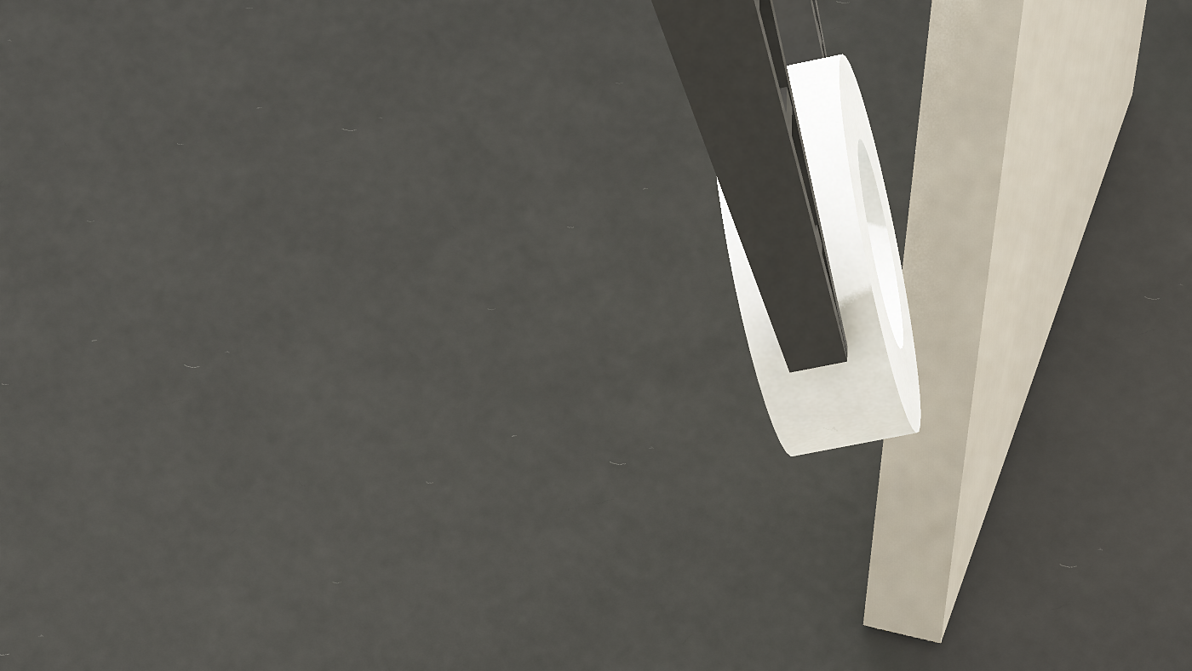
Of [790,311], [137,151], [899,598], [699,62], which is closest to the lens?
[699,62]

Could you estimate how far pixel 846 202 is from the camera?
495mm

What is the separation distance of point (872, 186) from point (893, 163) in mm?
1836

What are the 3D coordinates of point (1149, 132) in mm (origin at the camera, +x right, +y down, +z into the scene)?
(380, -139, 2403)

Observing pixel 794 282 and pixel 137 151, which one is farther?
pixel 137 151

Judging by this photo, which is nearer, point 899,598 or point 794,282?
point 794,282

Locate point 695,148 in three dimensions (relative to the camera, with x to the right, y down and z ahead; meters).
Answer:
(0.067, -0.126, 2.368)

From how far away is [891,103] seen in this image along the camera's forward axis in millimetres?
2420

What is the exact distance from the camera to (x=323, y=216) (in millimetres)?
2291

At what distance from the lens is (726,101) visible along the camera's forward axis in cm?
46.0

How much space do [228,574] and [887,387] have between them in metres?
1.53

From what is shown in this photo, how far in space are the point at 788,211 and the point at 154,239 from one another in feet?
5.96

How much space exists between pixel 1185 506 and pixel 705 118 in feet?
5.47

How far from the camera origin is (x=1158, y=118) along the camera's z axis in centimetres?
241.6

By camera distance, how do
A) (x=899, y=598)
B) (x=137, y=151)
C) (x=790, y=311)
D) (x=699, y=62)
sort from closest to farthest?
(x=699, y=62)
(x=790, y=311)
(x=899, y=598)
(x=137, y=151)

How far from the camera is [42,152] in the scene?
2.34 m

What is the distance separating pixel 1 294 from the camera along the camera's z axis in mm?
2213

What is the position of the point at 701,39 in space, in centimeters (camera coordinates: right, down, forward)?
(1.4, -3.8, 45.2)

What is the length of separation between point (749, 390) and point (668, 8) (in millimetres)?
1717

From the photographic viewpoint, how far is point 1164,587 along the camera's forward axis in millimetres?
2030

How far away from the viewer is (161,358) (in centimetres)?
216.6

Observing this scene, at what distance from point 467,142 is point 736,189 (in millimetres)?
1899
